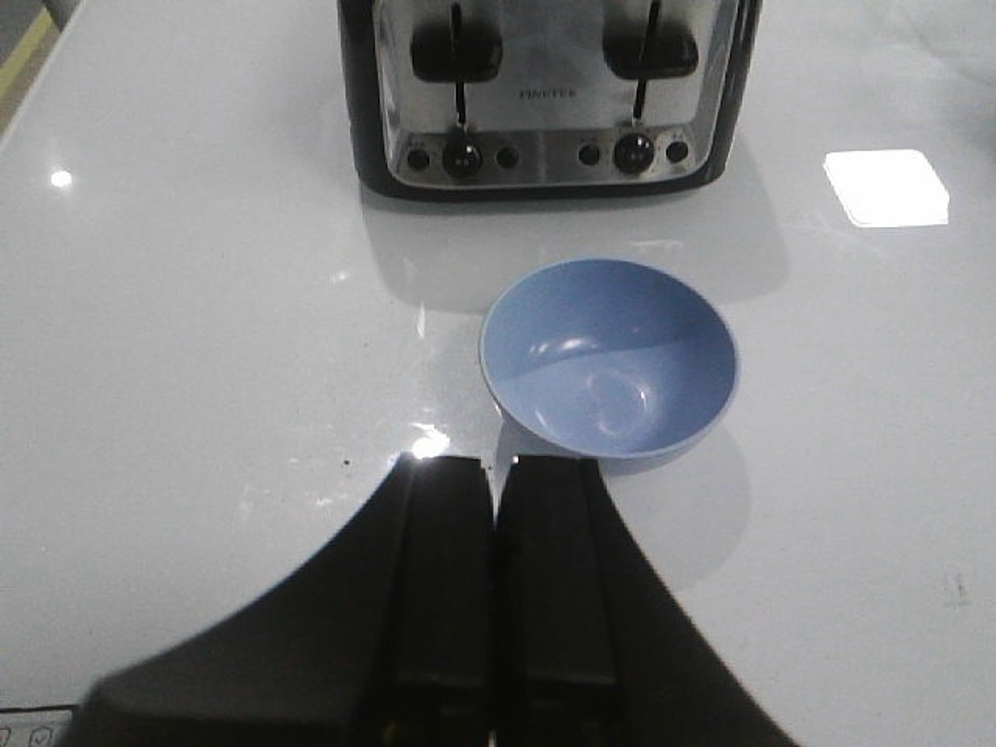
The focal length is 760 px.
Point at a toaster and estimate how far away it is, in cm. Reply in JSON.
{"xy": [478, 100], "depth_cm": 48.3}
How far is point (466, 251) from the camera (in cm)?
51.8
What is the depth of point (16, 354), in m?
0.462
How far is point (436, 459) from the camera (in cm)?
11.6
